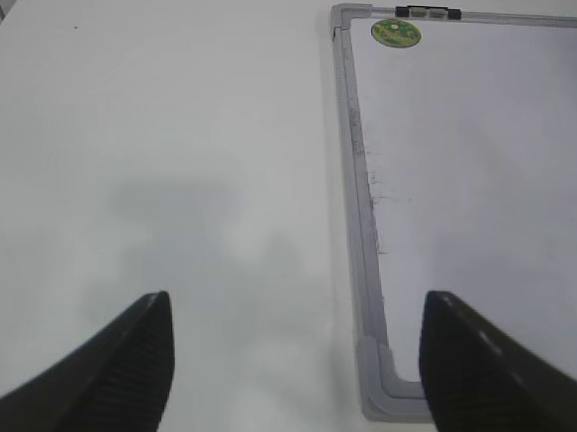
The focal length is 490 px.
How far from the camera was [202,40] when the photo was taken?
524 millimetres

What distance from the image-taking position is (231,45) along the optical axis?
0.521m

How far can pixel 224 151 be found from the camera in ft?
1.406

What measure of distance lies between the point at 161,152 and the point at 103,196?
0.063m

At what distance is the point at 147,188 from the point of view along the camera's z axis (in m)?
0.399

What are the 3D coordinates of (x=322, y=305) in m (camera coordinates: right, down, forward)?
(0.024, 0.063, 0.346)

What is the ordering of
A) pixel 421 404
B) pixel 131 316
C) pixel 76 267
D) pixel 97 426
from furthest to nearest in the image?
pixel 76 267 → pixel 421 404 → pixel 131 316 → pixel 97 426

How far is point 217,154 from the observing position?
426 mm

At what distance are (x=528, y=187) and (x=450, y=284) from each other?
0.409ft

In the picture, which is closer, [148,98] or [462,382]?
[462,382]

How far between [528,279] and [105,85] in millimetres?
407

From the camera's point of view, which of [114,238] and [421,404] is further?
[114,238]

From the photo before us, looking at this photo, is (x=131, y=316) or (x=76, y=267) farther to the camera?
(x=76, y=267)

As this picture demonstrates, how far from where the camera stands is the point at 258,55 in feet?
1.681

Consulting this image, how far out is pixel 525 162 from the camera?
16.73 inches

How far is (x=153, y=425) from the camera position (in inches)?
4.27

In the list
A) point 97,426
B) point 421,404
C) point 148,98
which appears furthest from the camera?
point 148,98

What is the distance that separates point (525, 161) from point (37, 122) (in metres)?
0.433

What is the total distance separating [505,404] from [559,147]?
424 millimetres

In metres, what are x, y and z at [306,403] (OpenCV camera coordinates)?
(0.011, 0.116, 0.306)

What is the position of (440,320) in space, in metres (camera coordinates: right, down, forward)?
(0.033, 0.022, 0.106)

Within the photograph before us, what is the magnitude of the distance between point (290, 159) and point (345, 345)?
0.172 meters

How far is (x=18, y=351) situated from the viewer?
31.5 centimetres
